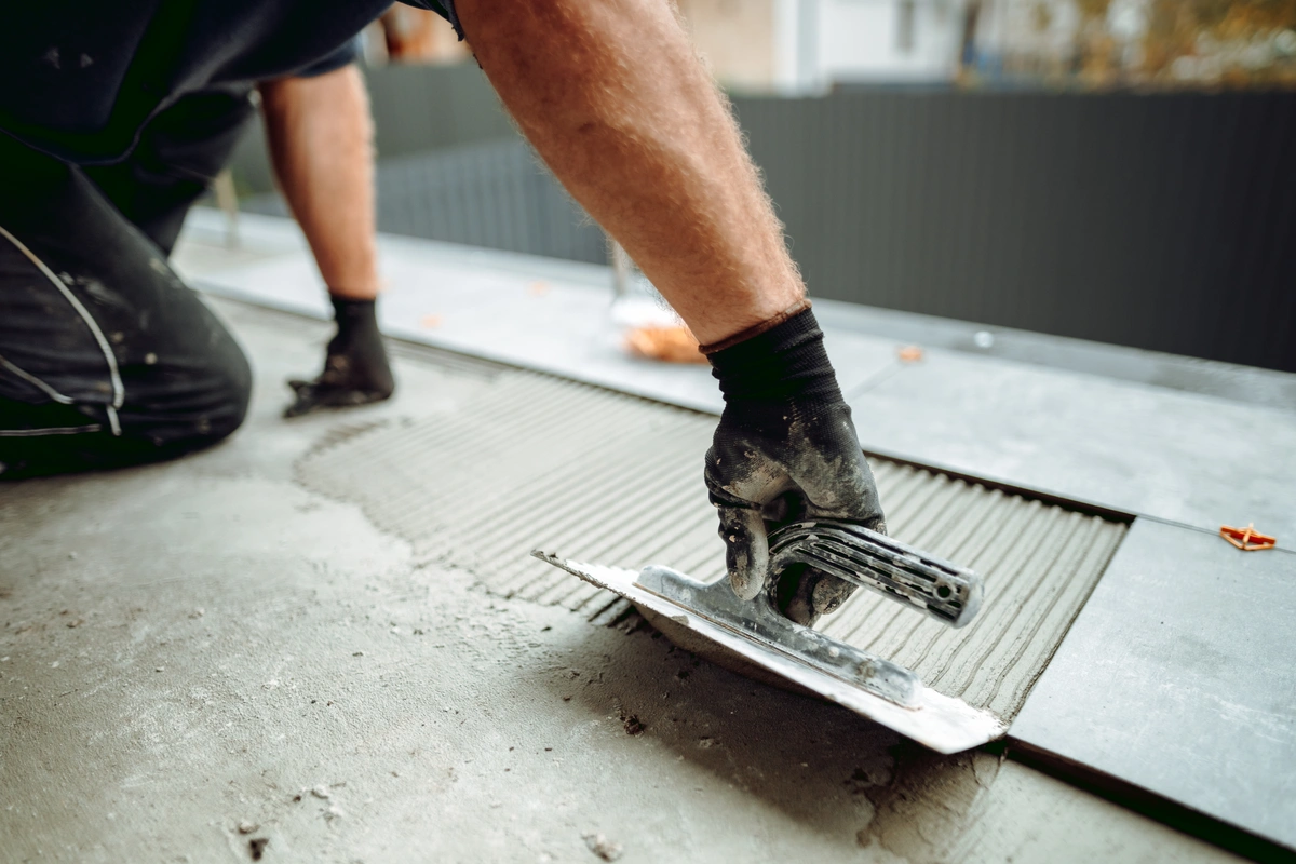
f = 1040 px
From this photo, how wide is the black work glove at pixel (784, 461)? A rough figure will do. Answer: Around 9 centimeters
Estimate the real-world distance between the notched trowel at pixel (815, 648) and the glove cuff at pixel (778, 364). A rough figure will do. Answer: Around 17 centimeters
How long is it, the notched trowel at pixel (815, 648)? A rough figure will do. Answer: Around 28 centimeters
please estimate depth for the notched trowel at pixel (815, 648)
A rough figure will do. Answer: Around 60 centimeters
